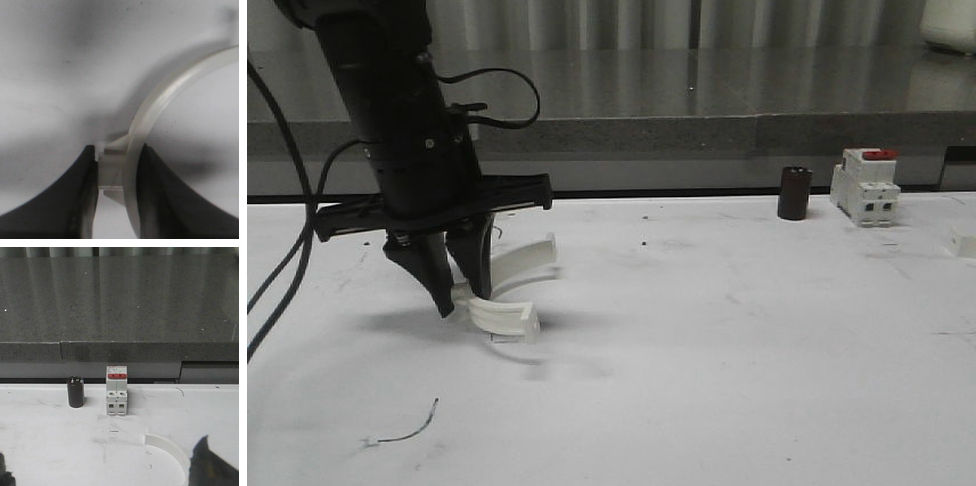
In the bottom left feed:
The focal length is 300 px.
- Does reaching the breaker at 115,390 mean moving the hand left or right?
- Pretty sure it's right.
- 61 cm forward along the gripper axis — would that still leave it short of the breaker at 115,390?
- Nope.
